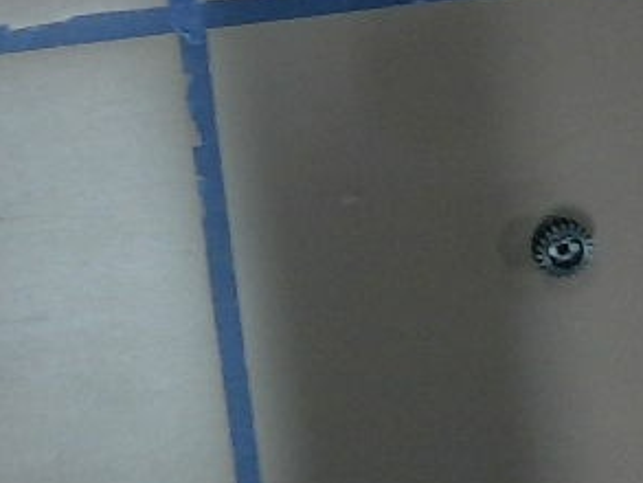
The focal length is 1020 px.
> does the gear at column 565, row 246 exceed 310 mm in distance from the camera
Yes.
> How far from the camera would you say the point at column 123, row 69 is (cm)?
~36.3 cm.
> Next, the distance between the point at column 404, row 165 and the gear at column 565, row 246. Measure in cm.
~6.9 cm.
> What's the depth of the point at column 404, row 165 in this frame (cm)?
~37.8 cm.
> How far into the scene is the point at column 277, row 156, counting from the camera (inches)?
~14.8 in.
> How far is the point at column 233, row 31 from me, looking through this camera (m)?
~0.361 m.
